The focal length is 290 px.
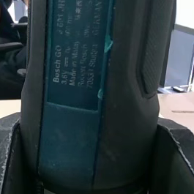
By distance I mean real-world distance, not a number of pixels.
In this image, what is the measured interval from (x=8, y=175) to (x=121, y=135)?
0.089 ft

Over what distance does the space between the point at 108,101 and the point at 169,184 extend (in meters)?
0.027

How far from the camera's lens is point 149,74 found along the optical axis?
0.219ft

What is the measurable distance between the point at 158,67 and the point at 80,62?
1.9 cm

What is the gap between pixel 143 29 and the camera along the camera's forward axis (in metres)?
0.063

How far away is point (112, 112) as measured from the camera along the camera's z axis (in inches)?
2.58

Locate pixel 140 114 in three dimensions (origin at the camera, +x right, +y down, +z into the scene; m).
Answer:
(0.010, 0.004, 0.069)

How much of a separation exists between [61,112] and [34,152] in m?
0.014

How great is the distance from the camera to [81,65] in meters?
0.062

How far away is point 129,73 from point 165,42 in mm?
12

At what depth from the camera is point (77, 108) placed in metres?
0.065

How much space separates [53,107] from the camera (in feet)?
0.218

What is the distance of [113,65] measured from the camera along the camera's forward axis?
0.062 meters

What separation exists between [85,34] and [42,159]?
33mm

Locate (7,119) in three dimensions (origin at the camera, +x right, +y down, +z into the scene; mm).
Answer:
(-26, 7, 81)

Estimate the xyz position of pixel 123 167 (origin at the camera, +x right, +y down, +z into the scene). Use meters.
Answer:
(0.007, 0.017, 0.073)

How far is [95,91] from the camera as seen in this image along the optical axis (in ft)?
0.208

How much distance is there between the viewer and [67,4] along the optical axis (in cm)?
6.0
